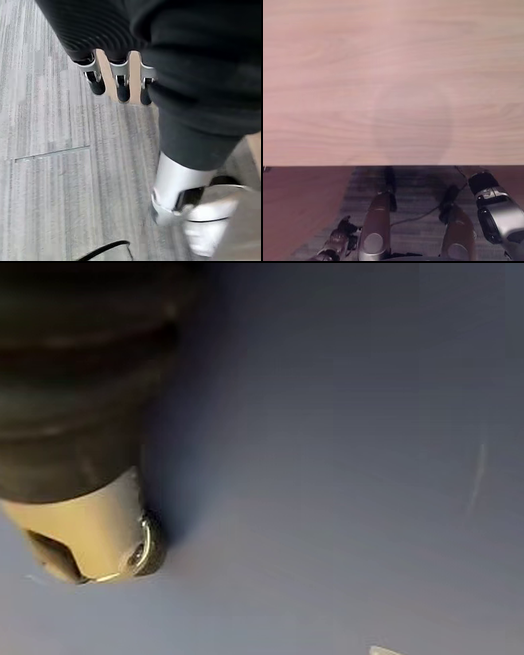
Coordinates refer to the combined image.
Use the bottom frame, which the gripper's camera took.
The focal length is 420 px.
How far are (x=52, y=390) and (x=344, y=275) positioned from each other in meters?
0.05

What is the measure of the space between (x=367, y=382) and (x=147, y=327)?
0.124ft

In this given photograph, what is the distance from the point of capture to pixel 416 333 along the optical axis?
66 mm

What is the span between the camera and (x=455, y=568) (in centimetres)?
8.2

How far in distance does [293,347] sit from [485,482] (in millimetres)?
39

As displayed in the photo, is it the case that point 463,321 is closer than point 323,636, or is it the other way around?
point 463,321

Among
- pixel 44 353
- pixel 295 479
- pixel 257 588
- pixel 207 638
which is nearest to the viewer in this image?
pixel 44 353

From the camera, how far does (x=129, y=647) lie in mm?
154

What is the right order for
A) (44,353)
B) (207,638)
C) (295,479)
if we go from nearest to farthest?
(44,353) → (295,479) → (207,638)

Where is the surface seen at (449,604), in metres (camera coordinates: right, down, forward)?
(0.036, 0.028, 0.086)

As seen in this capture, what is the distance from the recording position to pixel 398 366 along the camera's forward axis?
0.225 ft

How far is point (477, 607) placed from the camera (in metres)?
0.08

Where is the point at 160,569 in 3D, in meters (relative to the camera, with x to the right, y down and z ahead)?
(-0.028, 0.030, 0.115)

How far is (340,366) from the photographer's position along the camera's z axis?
0.234 feet

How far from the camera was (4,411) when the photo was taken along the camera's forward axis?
6.3 cm

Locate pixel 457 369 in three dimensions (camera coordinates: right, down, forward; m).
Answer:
(0.030, -0.014, 0.066)

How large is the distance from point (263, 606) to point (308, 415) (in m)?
0.05

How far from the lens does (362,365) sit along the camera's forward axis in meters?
0.07

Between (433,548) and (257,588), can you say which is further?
(257,588)

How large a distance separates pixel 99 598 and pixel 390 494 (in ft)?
0.35

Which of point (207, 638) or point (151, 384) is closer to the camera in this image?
point (151, 384)

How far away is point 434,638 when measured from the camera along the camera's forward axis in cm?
9.2
